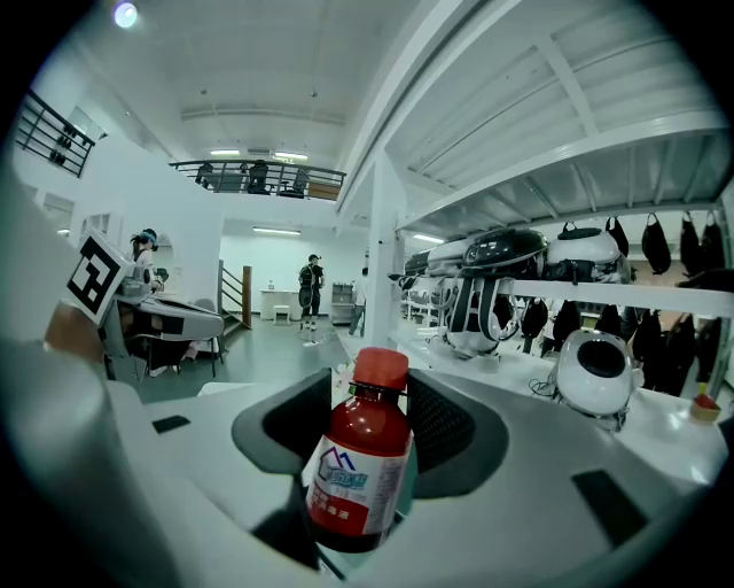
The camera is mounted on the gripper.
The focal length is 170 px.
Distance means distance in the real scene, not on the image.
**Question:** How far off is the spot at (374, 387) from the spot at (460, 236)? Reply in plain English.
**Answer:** A string stretched from the spot at (460, 236) to the spot at (374, 387) would measure 5.3ft.

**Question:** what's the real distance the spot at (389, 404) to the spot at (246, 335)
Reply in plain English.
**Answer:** The spot at (389, 404) and the spot at (246, 335) sit about 12.0ft from each other.

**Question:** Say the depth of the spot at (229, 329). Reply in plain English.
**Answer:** Seen from the camera, the spot at (229, 329) lies at a depth of 8.6ft.

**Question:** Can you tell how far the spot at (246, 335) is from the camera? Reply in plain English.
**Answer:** The z-distance from the camera to the spot at (246, 335) is 9.2ft.

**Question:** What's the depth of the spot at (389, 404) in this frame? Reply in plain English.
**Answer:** Seen from the camera, the spot at (389, 404) lies at a depth of 0.3ft.

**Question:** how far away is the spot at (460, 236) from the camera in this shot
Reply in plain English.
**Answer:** Measured from the camera, the spot at (460, 236) is 4.6ft away.

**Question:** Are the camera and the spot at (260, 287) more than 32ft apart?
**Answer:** Nope.

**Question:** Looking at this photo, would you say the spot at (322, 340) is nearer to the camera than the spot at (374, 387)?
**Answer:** Nope.

